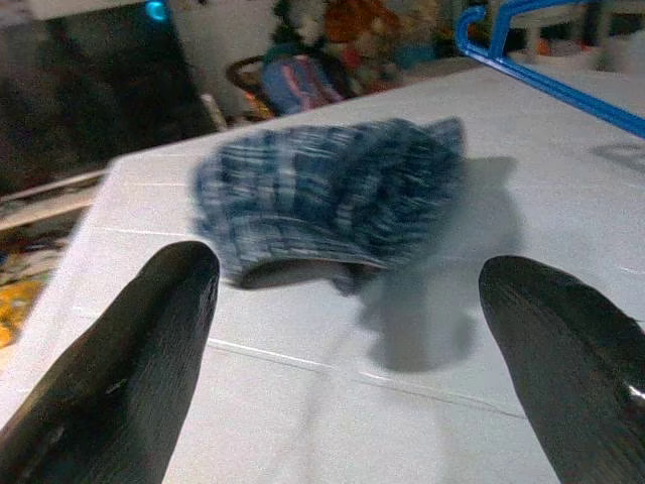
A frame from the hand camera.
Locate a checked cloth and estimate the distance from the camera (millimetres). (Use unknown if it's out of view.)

(333,197), 220 mm

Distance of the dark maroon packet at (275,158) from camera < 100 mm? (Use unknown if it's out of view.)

unknown

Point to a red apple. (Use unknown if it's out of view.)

unknown

